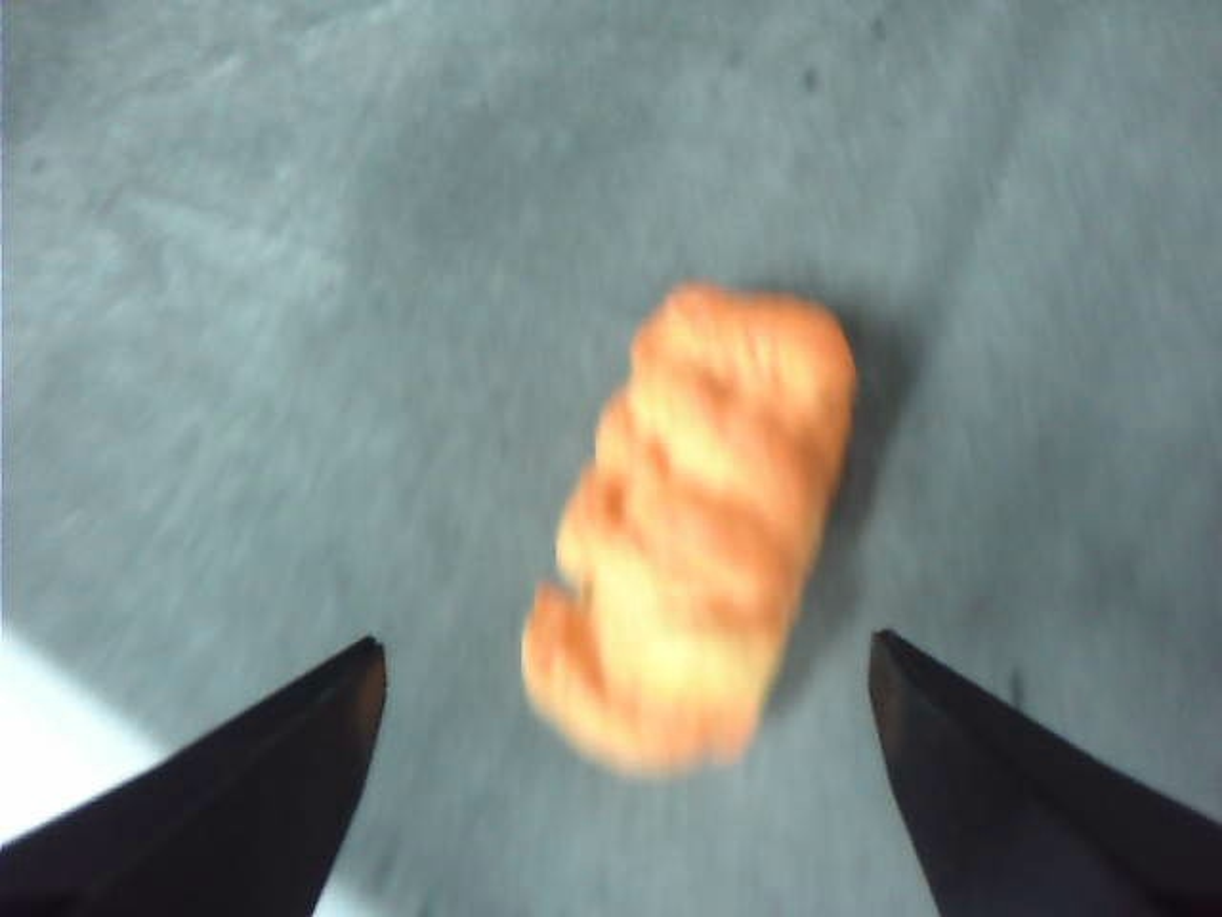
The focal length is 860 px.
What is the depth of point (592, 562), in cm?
18.9
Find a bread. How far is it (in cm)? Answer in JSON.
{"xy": [697, 518], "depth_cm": 18.1}
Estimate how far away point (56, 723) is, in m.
0.28
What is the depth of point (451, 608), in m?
0.24
